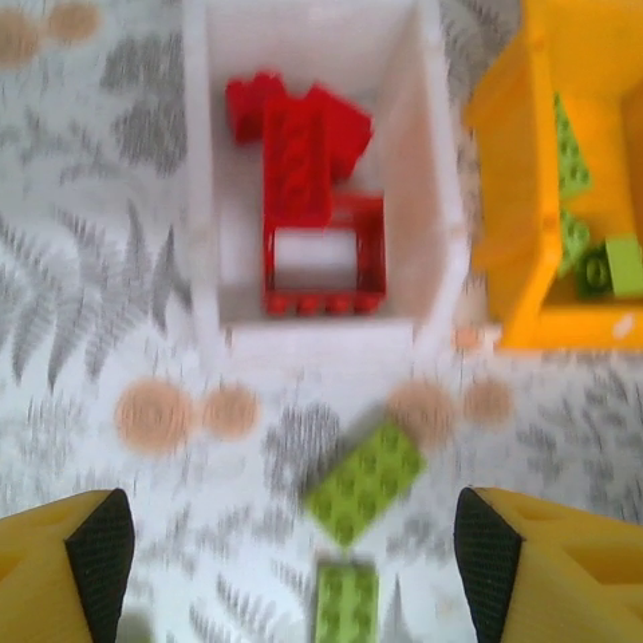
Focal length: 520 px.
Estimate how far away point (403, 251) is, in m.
0.272
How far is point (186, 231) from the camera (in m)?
0.298
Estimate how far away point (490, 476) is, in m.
0.294
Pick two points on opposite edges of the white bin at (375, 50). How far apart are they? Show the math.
Actual size ≈ 11.9 cm
Edges: (189, 187), (457, 179)
Apparent size = √((457 − 189)² + (187 − 179)²) = 268 px
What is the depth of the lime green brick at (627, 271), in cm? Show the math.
Actual size ≈ 3.5 cm
Edges: (621, 235), (633, 298)
Apparent size = √((633 − 621)² + (298 − 235)²) = 64 px
Distance from the camera = focal length × actual size / apparent size = 520 × 3.5 / 64 = 28.4 cm
